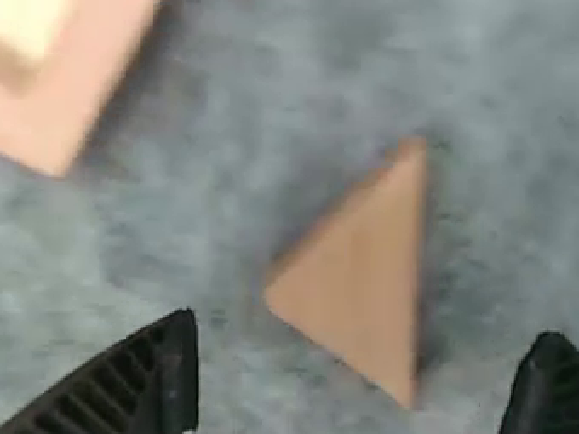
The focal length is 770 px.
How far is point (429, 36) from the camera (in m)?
0.120
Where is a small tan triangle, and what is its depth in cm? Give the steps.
Position in the image: (343, 288)
Endpoints: (278, 265), (417, 272)
Size in pixels = sqrt((417 - 278)^2 + (272 - 265)^2) = 139 px
Physical size ≈ 2.3 cm
Distance from the camera = focal length * physical size / size in pixels = 770 * 2.3 / 139 = 12.7 cm
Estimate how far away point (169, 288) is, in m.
0.141
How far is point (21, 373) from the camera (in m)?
0.149
